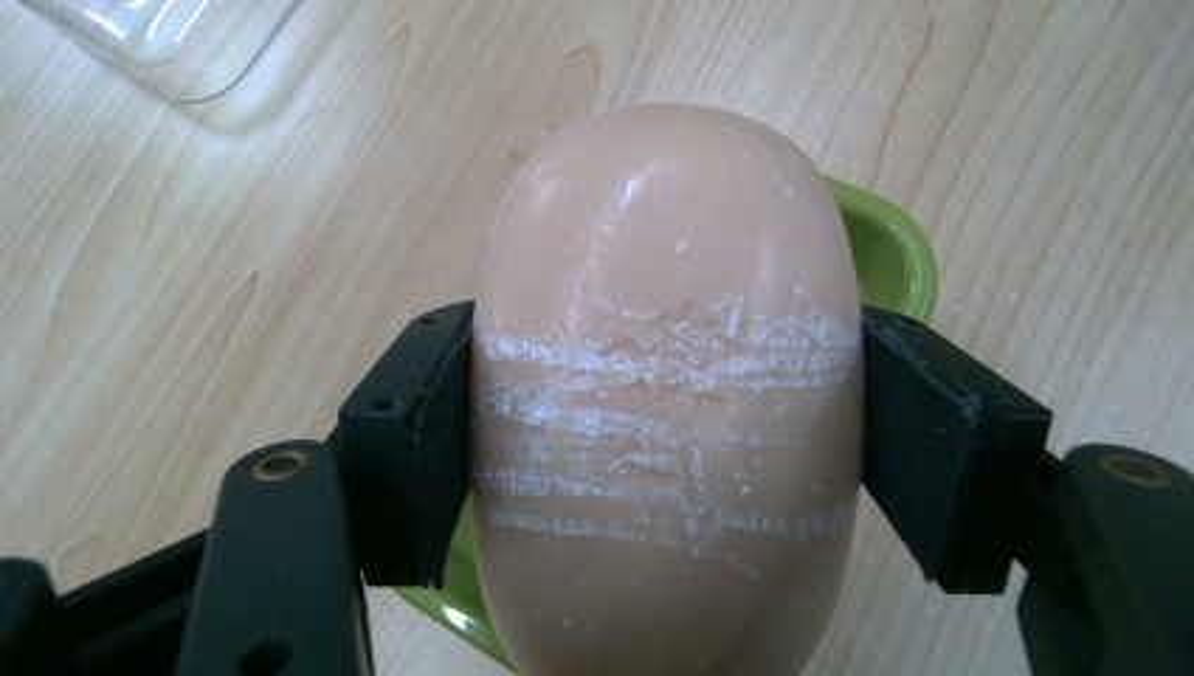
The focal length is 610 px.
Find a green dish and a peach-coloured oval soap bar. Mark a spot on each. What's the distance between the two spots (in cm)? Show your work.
Green dish: at (888, 246), depth ≈ 13.3 cm
Peach-coloured oval soap bar: at (665, 463), depth ≈ 7.2 cm
Gap in the image plane ≈ 6.6 cm
Depth gap = 13.3 − 7.2 = 6.1 cm
Total distance = √(gap in the image plane² + depth gap²) = √(6.6² + 6.1²) = 9.0 cm
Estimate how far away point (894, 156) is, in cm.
17.4
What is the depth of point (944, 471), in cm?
6.9
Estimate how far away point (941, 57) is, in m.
0.177
